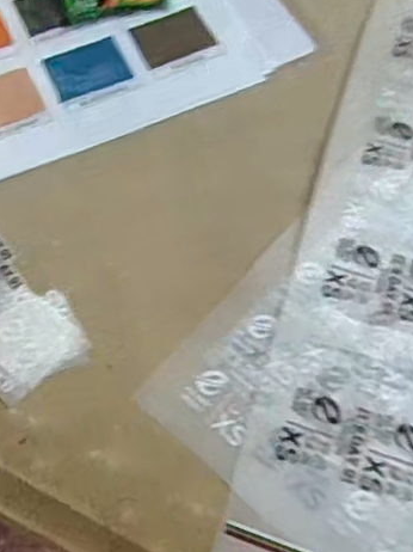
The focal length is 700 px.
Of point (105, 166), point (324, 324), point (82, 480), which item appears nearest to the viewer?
point (82, 480)

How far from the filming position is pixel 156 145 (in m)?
0.426

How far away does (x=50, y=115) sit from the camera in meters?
0.439

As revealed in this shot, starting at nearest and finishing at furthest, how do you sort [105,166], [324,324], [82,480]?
[82,480] → [324,324] → [105,166]

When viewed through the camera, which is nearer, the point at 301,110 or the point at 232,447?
the point at 232,447

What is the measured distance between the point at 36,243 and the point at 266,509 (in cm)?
19.0

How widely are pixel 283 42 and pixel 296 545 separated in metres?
0.310

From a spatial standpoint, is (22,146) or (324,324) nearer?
(324,324)

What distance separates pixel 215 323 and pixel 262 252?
0.049 m

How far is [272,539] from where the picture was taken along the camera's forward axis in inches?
12.77

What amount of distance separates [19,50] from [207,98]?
5.31 inches

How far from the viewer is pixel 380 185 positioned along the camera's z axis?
0.406 m

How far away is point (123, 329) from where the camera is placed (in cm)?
36.9

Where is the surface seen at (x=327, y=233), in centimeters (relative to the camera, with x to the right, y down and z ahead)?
(6.8, -2.4, 39.3)

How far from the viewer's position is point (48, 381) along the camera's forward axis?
35.6 cm

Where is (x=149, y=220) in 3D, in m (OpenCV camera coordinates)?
(-0.033, -0.032, 0.401)

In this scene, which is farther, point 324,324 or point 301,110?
point 301,110

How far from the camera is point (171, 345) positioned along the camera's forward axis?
0.366m

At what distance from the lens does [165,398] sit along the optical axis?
35.3cm

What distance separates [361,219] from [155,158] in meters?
0.127

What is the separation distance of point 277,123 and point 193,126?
0.170 ft

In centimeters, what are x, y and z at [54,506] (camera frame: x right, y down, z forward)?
(-7.1, 10.6, 32.9)

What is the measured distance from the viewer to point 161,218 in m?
0.402
